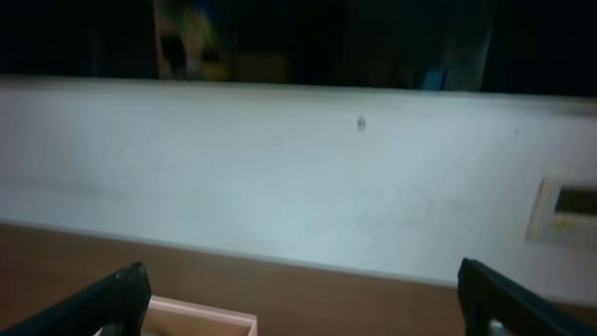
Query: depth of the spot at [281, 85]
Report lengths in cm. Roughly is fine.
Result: 60
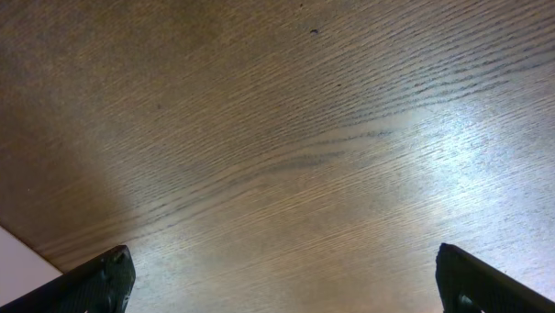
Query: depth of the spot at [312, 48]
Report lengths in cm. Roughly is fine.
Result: 18
